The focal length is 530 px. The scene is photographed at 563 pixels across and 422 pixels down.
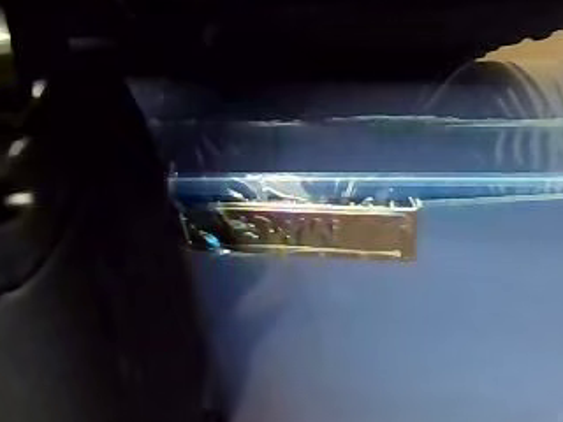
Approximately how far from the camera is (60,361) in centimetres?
5.0

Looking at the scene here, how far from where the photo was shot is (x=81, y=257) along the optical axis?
1.93 inches

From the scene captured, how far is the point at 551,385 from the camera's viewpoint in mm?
87

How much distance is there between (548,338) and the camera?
0.08m

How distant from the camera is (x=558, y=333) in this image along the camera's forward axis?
0.264ft

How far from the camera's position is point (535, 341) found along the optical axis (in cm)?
8.2

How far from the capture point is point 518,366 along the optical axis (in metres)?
0.09

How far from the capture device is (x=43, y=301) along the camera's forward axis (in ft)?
0.15
